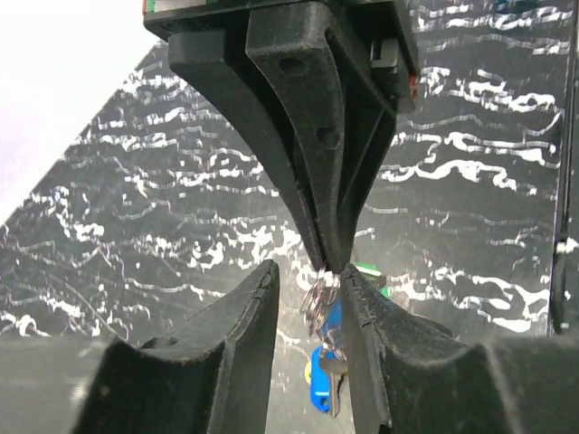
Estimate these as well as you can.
1. How far does the camera sit from the surface at (424, 136)? Give it in inches.
Looks like 17.0 inches.
2. Which one's further back, the surface at (176, 262) or the surface at (373, 265)?
The surface at (176, 262) is the more distant one.
3. How far away from the viewer does the surface at (438, 80) sit? Give it in inches.
Maybe 18.7 inches.
4. What's the z-distance of the surface at (239, 290) from the camera? Give it in inches.
That's 4.3 inches.
5. What is the true 3D distance from the surface at (176, 262) to the surface at (239, 290)? Give it in inches.
roughly 14.1 inches
6. Camera-to-surface at (185, 77) range? Give it in inches.
About 4.7 inches.
7. Depth estimate for the surface at (107, 102), please. Give it in inches.
Roughly 28.1 inches from the viewpoint.
8. how far is it the surface at (424, 136) to the surface at (107, 102)
Give it in inches.
About 22.2 inches apart.
